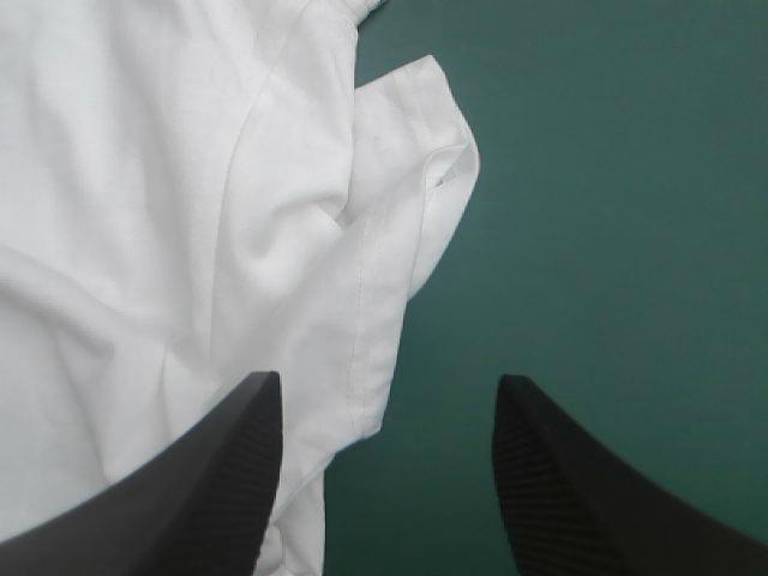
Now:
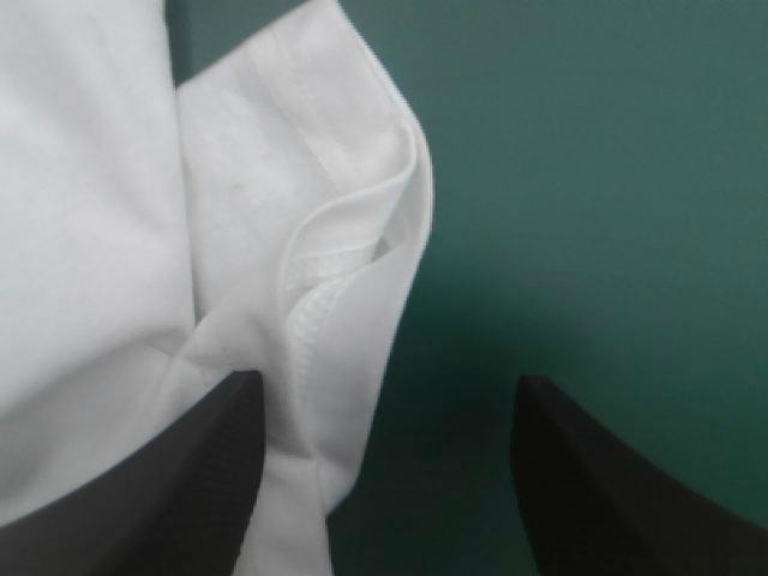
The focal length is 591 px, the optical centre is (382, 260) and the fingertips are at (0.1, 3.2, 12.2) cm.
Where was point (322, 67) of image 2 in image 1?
[426, 88]
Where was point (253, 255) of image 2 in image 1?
[381, 173]
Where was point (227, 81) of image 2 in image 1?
[380, 87]
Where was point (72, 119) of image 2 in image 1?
[311, 91]
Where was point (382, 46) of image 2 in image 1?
[458, 85]
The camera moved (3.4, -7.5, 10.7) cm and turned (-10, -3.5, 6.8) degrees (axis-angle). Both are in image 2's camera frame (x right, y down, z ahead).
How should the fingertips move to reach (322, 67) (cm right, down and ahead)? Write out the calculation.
Match in image 1: (426, 88)
Lens distortion: small
Without the rotation = (426, 88) rotated by (10, 3.5, -6.8) degrees = (438, -39)
Parallax in x = 438 - 322 = 116 px
Pixels from centre = 438 - 382 = 56 px
Depth = (focal length * move right - pixels from centre * move ahead) / parallax = (591 * 3.4 - 56 * 10.7) / 116 = (2009.4 - 599.2) / 116 = 1410.2 / 116 = 12.2 cm
Right of the camera = (x - centre x) * depth / focal length = (322 - 382) * 12.2 / 591 = -1.2 cm
Down from the camera = (y - centre y) * depth / focal length = (67 - 260) * 12.2 / 591 = -4.0 cm
From the fingertips = (right, down, depth) - fingertips = (-1.2, -4.0, 12.2) - (0.1, 3.2, 12.2) = (-1.3, -7.2, 0.0) cm
Between the fingers? no
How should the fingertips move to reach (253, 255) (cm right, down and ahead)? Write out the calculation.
Match in image 1: (381, 173)
Lens distortion: small
Without the rotation = (381, 173) rotated by (10, 3.5, -6.8) degrees = (401, 62)
Parallax in y = 62 - 255 = -193 px
Pixels from centre = 62 - 260 = -198 px
Depth = (focal length * move down - pixels from centre * move ahead) / parallax = (591 * (-7.5) - (-198) * 10.7) / (-193) = (-4432.5 - (-2118.6)) / (-193) = -2313.9 / (-193) = 12.0 cm
Right of the camera = (x - centre x) * depth / focal length = (253 - 382) * 12.0 / 591 = -2.6 cm
Down from the camera = (y - centre y) * depth / focal length = (255 - 260) * 12.0 / 591 = -0.1 cm
From the fingertips = (right, down, depth) - fingertips = (-2.6, -0.1, 12.0) - (0.1, 3.2, 12.2) = (-2.7, -3.3, -0.2) cm
Between the fingers? no
